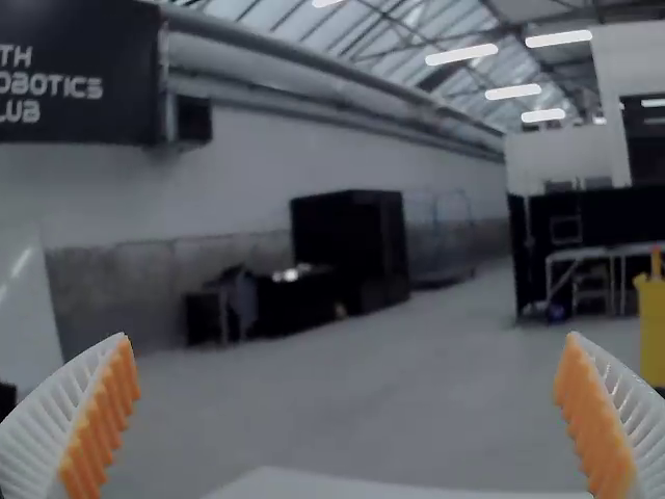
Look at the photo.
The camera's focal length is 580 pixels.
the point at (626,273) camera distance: 6.15 m
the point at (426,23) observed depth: 8.95 m
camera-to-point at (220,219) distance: 6.01 m
